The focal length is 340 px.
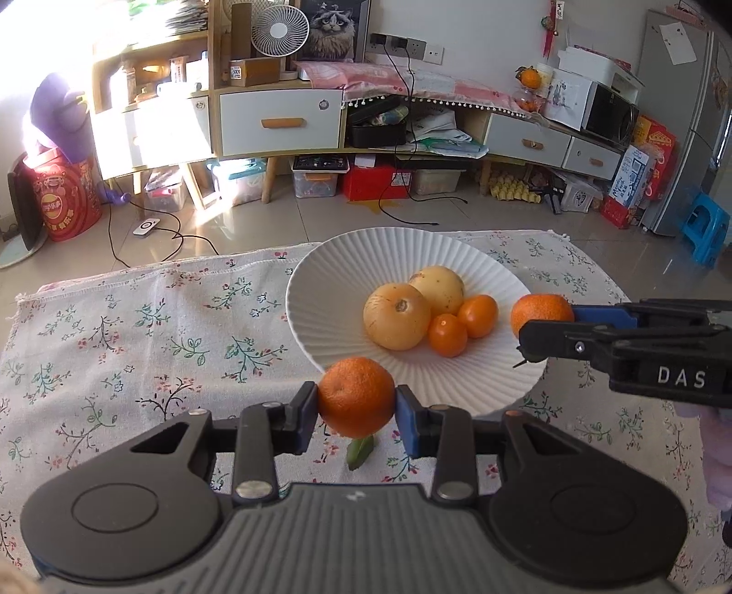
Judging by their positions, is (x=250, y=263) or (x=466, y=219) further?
(x=466, y=219)

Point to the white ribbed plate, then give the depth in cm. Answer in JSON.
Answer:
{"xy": [320, 283], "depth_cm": 27.3}

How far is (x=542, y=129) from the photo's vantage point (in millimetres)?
1070

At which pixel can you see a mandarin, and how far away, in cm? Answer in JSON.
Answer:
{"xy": [356, 396], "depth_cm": 14.1}

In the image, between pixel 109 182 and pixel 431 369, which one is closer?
pixel 431 369

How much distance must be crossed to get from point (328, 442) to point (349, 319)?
3.84 inches

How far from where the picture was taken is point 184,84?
73.4cm

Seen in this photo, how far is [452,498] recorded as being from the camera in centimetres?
5.5

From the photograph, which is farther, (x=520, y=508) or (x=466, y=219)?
(x=466, y=219)

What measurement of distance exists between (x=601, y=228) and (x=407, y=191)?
3.522 feet

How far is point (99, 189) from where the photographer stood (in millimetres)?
915

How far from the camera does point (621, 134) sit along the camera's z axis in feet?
3.671

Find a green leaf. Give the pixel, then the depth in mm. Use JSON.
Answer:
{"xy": [359, 450], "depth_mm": 210}

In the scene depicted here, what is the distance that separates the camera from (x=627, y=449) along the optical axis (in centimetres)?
20.8

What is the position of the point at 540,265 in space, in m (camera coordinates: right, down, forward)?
(0.241, -0.062, 0.394)

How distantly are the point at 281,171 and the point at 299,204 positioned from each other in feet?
0.461

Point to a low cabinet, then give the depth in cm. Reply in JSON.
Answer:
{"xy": [284, 121], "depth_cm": 86.4}

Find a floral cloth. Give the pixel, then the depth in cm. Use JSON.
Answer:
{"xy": [137, 329], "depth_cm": 26.1}

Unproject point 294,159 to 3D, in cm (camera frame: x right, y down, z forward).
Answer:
(-19.8, -50.3, 102.9)

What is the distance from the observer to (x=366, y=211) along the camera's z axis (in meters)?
1.091

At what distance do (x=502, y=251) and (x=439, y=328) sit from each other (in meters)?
0.222

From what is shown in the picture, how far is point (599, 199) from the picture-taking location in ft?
4.630
